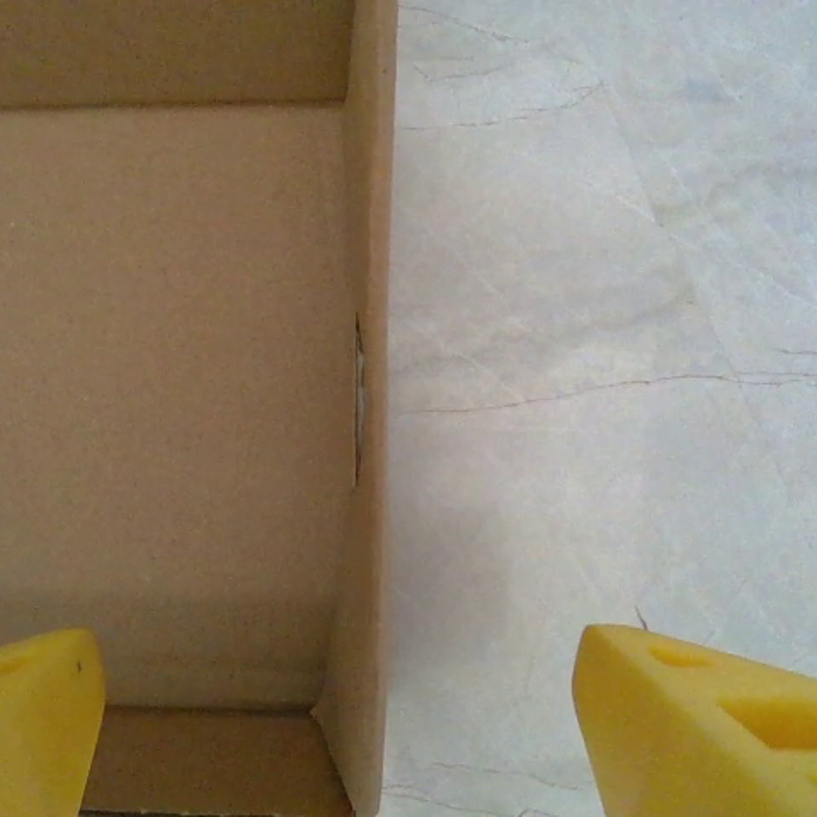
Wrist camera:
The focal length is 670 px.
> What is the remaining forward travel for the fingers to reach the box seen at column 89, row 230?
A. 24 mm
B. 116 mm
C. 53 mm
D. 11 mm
B. 116 mm
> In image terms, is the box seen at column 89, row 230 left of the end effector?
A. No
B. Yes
B. Yes
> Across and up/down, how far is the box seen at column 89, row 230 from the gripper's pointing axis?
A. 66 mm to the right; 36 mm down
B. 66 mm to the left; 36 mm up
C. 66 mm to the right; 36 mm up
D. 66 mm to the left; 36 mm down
B. 66 mm to the left; 36 mm up
